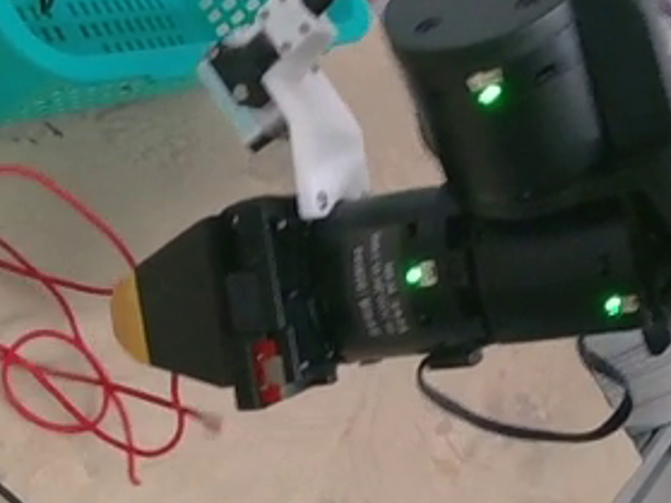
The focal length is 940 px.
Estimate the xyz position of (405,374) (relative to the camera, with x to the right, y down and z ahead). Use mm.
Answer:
(45, 78, 604)

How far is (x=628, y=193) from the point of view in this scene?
0.262 m

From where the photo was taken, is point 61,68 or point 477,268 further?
point 61,68

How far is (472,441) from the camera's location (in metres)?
0.620

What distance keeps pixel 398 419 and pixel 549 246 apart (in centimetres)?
32.0

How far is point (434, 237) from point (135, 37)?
338 millimetres

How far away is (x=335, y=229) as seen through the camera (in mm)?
310

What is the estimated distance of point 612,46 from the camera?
233 millimetres

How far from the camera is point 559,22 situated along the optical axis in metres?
0.229

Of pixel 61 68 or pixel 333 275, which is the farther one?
pixel 61 68

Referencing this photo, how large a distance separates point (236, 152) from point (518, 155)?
363 mm

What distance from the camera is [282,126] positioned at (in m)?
0.325

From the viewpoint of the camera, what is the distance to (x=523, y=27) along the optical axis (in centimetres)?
22.6

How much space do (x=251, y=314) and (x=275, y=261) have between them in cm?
1.9

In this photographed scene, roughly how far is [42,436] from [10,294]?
69 millimetres

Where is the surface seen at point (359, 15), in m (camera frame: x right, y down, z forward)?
(0.014, -0.140, 0.552)

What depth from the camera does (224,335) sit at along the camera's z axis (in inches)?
12.51

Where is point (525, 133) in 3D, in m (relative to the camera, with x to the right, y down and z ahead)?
(0.049, -0.030, 0.242)

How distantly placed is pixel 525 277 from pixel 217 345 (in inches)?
4.22

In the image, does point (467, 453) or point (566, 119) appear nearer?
point (566, 119)

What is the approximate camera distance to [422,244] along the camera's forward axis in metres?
0.296

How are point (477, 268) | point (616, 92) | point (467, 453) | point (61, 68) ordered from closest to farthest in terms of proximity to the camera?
point (616, 92)
point (477, 268)
point (61, 68)
point (467, 453)

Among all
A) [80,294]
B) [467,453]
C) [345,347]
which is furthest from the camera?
[467,453]
